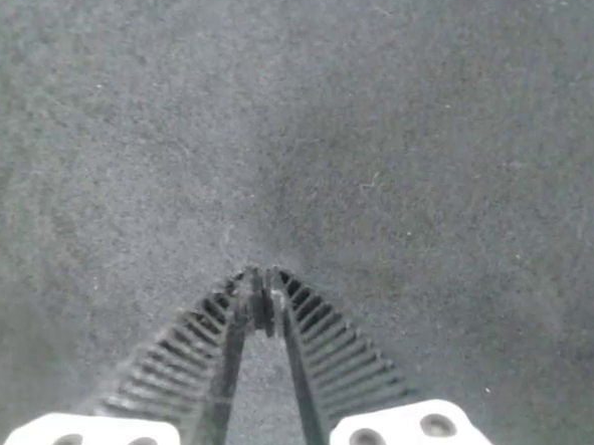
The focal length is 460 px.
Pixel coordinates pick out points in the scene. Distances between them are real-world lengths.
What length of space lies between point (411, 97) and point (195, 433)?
9.9 cm

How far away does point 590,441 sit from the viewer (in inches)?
5.73

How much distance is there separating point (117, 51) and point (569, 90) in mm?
125

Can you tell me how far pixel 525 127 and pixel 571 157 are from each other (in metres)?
0.02

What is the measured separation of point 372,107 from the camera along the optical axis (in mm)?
128

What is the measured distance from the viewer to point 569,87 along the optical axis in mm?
127

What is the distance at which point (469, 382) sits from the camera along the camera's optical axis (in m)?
0.14

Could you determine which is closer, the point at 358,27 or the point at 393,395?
the point at 393,395

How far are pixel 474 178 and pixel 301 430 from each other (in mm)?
93

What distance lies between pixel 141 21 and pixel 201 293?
78 mm

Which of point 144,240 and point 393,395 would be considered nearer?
point 393,395

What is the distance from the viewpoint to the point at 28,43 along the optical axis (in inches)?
4.86

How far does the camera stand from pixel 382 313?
0.456 ft

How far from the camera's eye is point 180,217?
0.439 feet

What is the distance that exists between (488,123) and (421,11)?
0.117 feet

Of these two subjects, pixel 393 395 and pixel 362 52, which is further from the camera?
pixel 362 52

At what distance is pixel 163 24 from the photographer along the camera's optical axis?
12.4 centimetres

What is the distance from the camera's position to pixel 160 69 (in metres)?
0.13

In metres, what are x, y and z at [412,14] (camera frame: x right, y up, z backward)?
(0.031, 0.056, -0.123)

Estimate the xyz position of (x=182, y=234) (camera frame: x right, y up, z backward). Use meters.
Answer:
(-0.034, -0.004, -0.135)

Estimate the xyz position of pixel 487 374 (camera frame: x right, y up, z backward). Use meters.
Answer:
(0.059, -0.047, -0.142)
